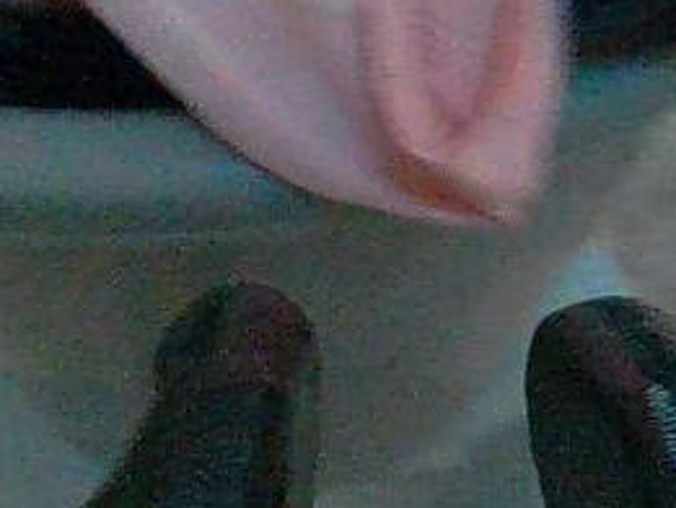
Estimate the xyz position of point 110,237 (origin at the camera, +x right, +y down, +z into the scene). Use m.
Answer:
(-0.031, -0.002, 0.145)

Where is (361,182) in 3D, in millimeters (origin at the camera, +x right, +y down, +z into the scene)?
(3, -9, 136)

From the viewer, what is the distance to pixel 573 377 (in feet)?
0.28

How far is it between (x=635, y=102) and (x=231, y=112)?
0.06m

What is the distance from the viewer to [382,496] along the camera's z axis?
68.6 centimetres

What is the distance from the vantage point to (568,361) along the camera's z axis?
0.09 meters

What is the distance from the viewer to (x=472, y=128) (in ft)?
0.44

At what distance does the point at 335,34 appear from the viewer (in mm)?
133

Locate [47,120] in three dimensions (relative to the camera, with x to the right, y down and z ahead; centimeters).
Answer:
(-3.9, -1.8, 14.0)

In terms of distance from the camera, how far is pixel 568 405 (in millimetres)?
89

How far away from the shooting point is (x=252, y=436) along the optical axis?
0.07 meters

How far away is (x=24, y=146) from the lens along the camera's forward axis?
0.14 m

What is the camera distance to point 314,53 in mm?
134
